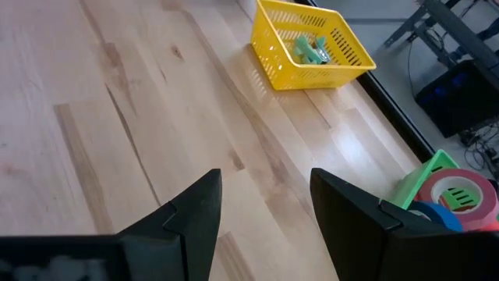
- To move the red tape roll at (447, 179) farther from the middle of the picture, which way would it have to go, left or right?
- Right.
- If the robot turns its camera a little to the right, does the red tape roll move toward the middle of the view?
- Yes.
